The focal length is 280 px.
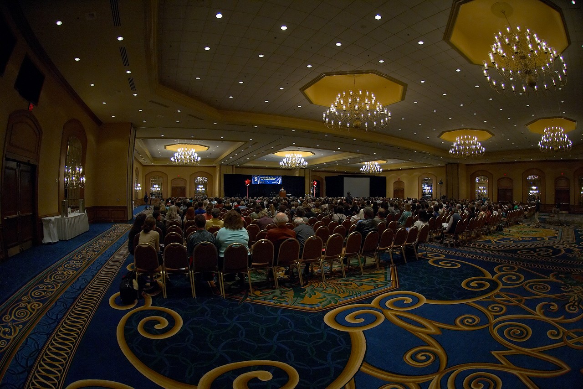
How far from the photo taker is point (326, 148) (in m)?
19.1

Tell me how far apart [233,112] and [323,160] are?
54.5 ft

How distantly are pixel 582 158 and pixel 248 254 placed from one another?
28.9 meters

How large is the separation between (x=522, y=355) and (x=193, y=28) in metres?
7.25

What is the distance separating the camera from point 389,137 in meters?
17.3

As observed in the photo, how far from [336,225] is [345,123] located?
868 cm

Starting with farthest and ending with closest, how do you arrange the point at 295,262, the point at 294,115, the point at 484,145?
the point at 484,145
the point at 294,115
the point at 295,262

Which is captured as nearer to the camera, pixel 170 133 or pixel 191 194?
pixel 170 133

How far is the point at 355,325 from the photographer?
3.04m

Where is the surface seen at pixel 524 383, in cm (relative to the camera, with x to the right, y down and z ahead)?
(174, 140, 210)

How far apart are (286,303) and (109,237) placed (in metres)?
7.08

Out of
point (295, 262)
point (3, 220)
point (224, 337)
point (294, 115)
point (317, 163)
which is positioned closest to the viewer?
point (224, 337)

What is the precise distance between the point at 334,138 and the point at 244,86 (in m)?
7.92

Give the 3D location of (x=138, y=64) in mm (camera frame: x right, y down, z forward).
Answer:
(-3649, -3110, 6742)

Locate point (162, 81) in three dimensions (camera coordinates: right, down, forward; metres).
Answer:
(-4.03, -3.53, 8.81)

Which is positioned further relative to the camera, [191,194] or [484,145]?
[191,194]

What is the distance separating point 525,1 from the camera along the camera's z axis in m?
5.82

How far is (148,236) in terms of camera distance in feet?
13.6

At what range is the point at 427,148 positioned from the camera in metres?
20.2

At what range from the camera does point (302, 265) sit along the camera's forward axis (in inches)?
220

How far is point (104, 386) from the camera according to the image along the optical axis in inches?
81.7

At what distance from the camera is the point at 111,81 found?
306 inches

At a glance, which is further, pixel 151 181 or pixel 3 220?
pixel 151 181
